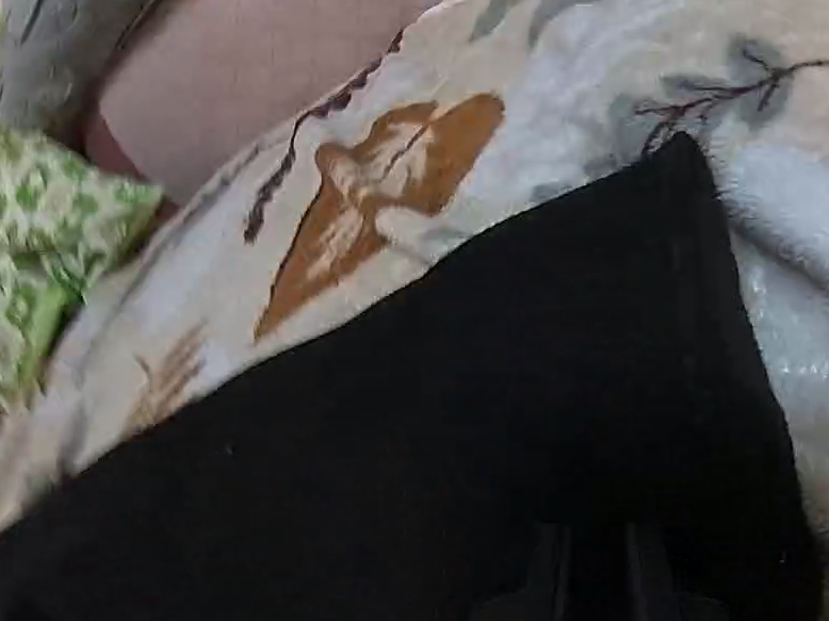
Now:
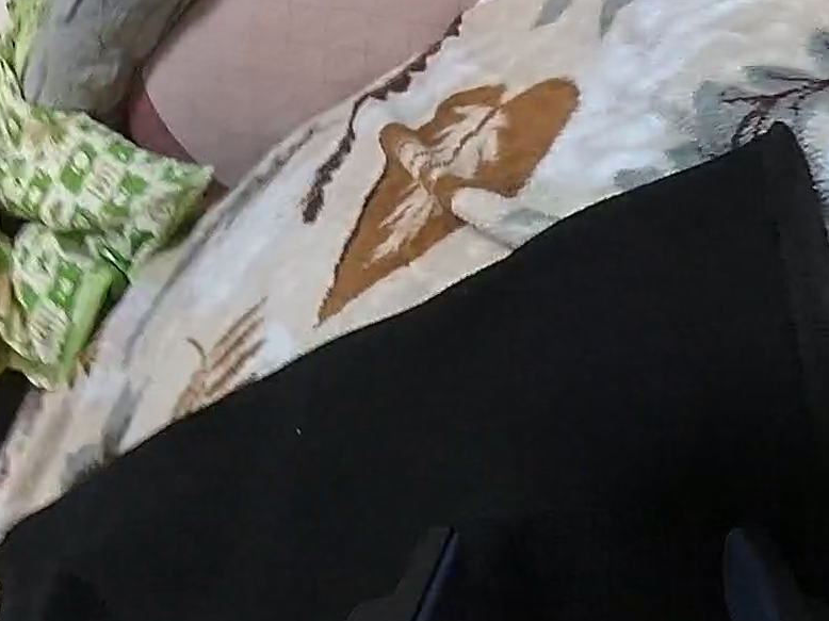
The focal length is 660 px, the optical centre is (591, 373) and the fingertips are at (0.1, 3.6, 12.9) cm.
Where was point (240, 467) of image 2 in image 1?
[180, 486]
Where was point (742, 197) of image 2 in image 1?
[641, 210]
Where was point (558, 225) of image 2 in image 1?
[472, 241]
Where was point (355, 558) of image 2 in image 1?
[279, 568]
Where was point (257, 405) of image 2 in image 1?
[195, 424]
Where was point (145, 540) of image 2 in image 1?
[92, 554]
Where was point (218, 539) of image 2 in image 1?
[158, 552]
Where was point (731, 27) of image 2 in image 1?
[652, 36]
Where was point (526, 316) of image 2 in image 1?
[440, 333]
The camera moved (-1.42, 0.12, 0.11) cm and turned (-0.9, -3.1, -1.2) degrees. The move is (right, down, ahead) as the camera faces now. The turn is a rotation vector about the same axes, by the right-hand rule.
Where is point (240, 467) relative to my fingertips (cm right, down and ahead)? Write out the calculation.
In image 1: (180, 486)
Lens distortion: too large to triangulate
Depth by eye ≈ 20.1 cm
Right of the camera ≈ -12.0 cm
Down from the camera ≈ 3.2 cm
From the fingertips = (right, down, depth) − fingertips = (-12.0, 3.2, 20.1) − (0.1, 3.6, 12.9) = (-12.1, -0.4, 7.2) cm
Would the fingertips close on that exact spot? no
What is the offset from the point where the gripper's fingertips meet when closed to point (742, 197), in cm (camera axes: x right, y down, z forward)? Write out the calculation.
In image 1: (641, 210)
Lens distortion: too large to triangulate
Depth by eye ≈ 14.4 cm
Right of the camera ≈ 3.5 cm
Down from the camera ≈ -4.0 cm
From the fingertips = (right, down, depth) − fingertips = (3.5, -4.0, 14.4) − (0.1, 3.6, 12.9) = (3.4, -7.6, 1.5) cm
Would the fingertips close on that exact spot? no
